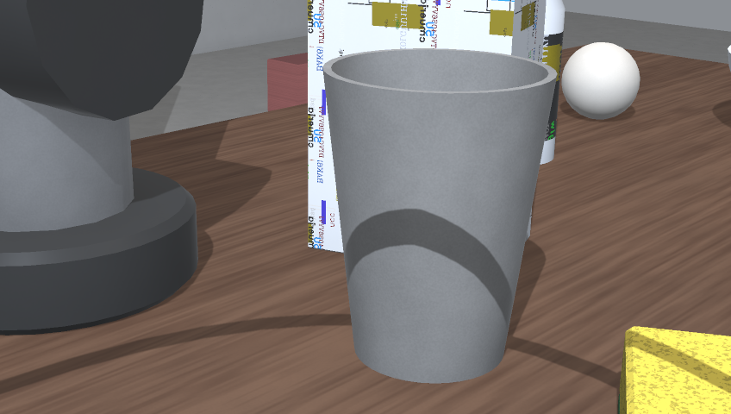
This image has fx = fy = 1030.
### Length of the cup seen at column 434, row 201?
0.130 meters.

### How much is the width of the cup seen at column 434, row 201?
0.068 meters.

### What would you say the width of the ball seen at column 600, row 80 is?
0.055 meters.

